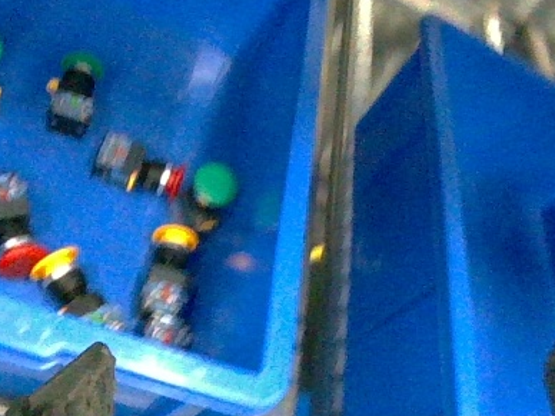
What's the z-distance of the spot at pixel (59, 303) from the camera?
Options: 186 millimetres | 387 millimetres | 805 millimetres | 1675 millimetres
387 millimetres
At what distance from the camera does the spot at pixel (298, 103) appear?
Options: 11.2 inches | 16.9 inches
16.9 inches
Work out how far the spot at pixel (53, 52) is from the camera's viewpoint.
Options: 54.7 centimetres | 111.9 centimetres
54.7 centimetres
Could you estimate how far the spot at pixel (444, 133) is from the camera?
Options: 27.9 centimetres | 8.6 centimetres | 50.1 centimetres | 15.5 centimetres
50.1 centimetres
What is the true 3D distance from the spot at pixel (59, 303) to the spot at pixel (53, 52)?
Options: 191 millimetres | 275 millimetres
275 millimetres
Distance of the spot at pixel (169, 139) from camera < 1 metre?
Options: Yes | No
Yes
